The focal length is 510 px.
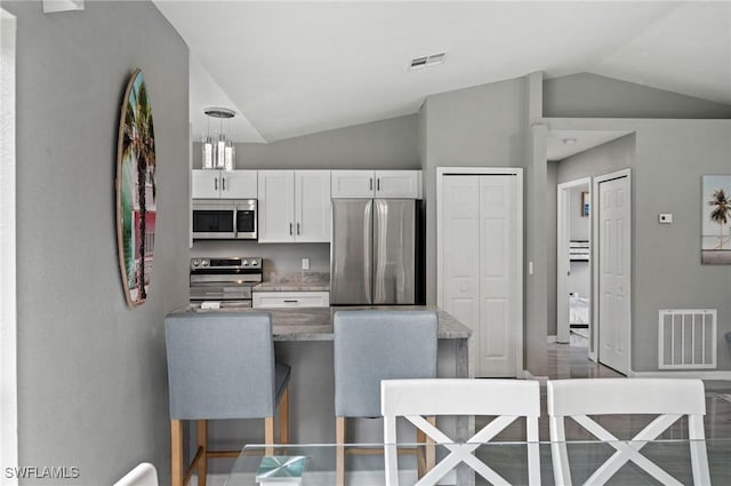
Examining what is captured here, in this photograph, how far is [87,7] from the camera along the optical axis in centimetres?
164

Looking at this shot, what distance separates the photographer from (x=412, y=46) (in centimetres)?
338

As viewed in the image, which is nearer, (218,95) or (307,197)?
(218,95)

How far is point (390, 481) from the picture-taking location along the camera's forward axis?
154 cm

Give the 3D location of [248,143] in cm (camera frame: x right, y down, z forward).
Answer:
(-127, -107, 557)

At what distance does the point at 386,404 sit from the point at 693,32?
3.83 metres

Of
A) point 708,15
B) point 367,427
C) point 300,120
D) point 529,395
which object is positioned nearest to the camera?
point 529,395

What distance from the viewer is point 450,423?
271 centimetres

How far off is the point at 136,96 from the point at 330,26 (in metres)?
1.20

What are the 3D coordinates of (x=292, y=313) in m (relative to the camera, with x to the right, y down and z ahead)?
(-0.42, 0.41, 3.02)

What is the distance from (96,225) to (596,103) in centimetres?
473

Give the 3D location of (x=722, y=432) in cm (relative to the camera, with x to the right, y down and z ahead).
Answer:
(245, 130, 353)

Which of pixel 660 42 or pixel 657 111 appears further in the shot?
pixel 657 111

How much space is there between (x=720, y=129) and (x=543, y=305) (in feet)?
7.73

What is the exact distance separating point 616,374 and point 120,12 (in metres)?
5.11

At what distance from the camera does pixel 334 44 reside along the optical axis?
3025 millimetres

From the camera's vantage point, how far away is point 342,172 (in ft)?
17.1

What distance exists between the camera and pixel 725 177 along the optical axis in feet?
15.9

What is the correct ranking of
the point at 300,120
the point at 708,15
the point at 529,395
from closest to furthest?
the point at 529,395, the point at 708,15, the point at 300,120

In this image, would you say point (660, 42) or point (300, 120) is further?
point (300, 120)

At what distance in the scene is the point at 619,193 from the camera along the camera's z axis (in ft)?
17.0

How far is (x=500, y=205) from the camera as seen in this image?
488 centimetres

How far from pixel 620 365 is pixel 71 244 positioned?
5.08 metres
